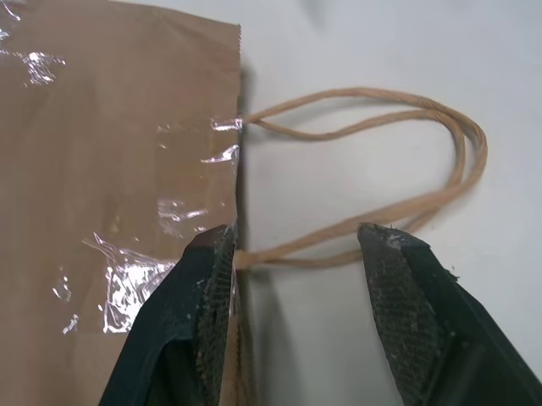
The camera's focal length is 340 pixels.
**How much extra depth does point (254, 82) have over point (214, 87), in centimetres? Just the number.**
2.7

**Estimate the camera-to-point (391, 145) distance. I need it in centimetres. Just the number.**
14.0

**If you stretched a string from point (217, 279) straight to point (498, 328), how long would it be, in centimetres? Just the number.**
5.7

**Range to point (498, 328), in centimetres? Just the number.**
6.3

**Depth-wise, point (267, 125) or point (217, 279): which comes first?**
point (217, 279)

